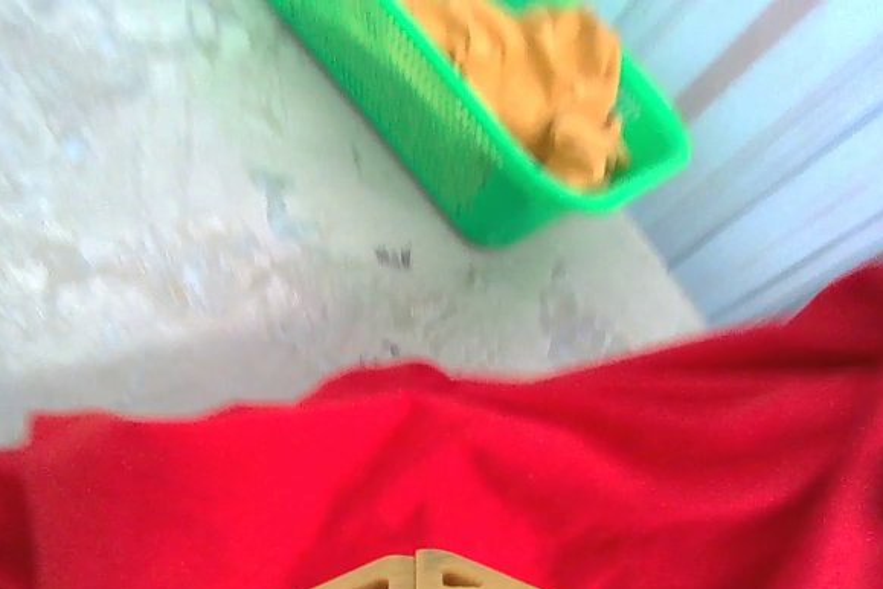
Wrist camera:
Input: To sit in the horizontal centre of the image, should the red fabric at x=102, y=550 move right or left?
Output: Right.
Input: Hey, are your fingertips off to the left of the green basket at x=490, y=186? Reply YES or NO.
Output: YES.
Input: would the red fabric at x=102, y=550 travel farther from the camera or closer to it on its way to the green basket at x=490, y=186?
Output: Farther.
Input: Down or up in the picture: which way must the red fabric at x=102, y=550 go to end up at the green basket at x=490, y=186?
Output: Up.
